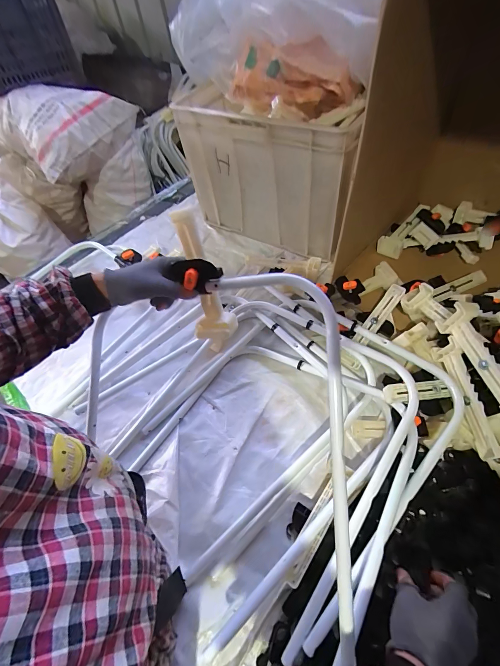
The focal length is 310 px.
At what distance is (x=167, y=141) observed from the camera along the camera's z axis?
1359mm

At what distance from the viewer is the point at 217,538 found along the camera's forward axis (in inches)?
19.37

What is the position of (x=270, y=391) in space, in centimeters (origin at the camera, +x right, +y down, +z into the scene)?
(4.3, 12.5, 65.2)

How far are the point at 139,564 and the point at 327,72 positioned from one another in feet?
3.149

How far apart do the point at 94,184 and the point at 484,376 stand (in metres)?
1.649

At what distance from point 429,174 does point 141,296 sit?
97.0cm

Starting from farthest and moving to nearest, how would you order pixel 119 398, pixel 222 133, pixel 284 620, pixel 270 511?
pixel 222 133, pixel 119 398, pixel 270 511, pixel 284 620

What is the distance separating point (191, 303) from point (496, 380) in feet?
2.130

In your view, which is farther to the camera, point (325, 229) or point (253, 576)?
point (325, 229)

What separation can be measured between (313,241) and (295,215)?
85mm

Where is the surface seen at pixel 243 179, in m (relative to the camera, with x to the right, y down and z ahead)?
(-0.018, -0.403, 0.807)

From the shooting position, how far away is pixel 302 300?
2.343ft

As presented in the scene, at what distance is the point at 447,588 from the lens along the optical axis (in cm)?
38.4

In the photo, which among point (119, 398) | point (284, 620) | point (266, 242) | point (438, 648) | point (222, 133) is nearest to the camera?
point (438, 648)

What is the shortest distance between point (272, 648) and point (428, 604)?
211mm

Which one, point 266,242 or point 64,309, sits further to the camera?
point 266,242

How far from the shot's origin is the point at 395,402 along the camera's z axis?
0.529 m

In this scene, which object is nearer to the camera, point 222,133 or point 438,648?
point 438,648

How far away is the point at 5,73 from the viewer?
125.2 centimetres

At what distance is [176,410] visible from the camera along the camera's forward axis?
0.643 meters

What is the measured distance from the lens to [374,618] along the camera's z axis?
0.412 meters

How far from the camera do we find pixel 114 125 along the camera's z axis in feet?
4.163

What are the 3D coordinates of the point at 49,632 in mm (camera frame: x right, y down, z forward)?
(-97, 146, 150)
